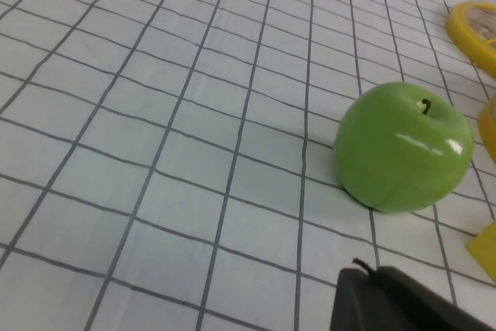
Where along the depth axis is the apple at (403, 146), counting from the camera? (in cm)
It's about 26.1 cm away.
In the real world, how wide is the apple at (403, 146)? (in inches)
Looks like 3.0 in.
